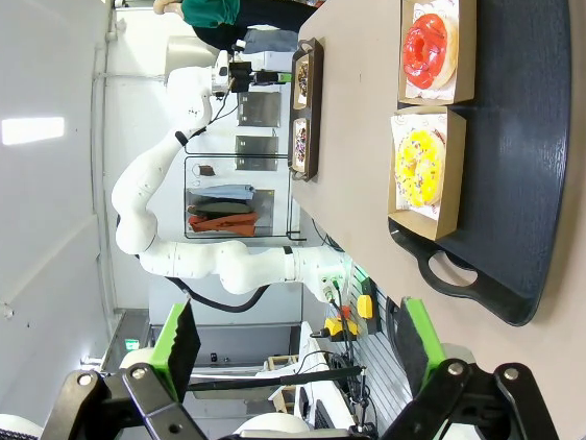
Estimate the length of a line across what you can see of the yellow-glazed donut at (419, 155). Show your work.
Real span ≈ 9.2 cm
Opposite edges: (419, 129), (419, 206)
Span in pixels = 206 - 129 = 77 px
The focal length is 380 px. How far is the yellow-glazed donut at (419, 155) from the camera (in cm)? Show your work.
Distance = focal length × real span / span in pixels = 380 × 9.2 / 77 = 45.4 cm
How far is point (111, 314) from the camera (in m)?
4.22
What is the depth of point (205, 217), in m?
4.34
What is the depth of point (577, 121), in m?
0.23
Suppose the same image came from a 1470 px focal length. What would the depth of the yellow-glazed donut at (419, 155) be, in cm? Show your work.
Distance = focal length × real span / span in pixels = 1470 × 9.2 / 77 = 175.6 cm
